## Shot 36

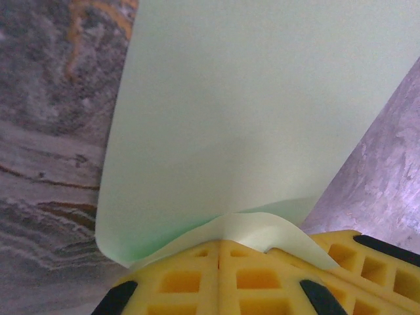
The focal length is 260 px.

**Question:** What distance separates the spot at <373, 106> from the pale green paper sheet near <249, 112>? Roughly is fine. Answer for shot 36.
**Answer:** 0.07 m.

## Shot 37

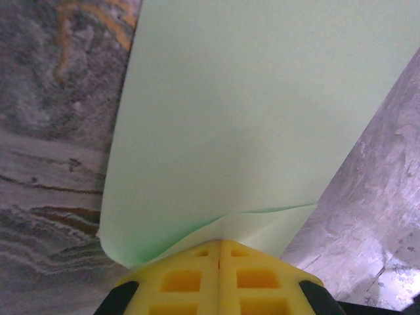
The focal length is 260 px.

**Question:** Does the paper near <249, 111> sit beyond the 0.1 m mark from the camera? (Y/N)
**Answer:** N.

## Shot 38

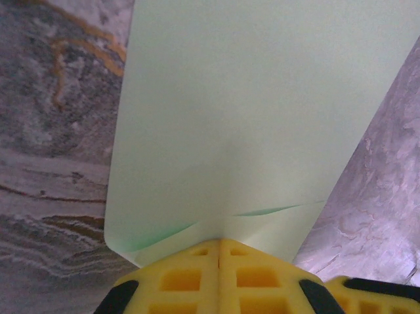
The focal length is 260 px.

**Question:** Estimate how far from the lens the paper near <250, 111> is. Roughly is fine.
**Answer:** 0.07 m.

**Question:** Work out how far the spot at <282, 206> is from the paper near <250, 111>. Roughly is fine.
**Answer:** 0.05 m.

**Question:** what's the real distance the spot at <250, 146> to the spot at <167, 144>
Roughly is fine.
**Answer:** 0.03 m.

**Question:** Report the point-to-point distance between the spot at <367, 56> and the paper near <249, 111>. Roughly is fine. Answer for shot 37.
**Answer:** 0.05 m.

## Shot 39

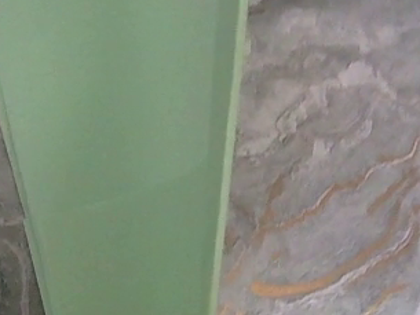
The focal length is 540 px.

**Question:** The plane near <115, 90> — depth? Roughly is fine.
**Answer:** 0.13 m.

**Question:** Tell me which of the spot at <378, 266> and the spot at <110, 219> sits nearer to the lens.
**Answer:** The spot at <110, 219>.

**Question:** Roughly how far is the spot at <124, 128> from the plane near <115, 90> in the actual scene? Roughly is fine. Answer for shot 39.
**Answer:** 0.01 m.

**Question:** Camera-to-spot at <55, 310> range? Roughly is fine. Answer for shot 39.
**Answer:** 0.11 m.

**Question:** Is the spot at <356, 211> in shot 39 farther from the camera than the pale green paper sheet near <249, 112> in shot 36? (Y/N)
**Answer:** Y.

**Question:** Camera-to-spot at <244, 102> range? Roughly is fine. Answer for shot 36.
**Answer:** 0.06 m.

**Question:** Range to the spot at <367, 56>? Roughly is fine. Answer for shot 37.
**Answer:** 0.08 m.

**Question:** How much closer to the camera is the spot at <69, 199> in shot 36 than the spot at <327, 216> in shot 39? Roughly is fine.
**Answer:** 0.09 m.

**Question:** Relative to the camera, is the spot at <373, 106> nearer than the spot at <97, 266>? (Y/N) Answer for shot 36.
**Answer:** N.

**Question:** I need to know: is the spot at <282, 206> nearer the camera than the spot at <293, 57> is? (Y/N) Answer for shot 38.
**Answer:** N.

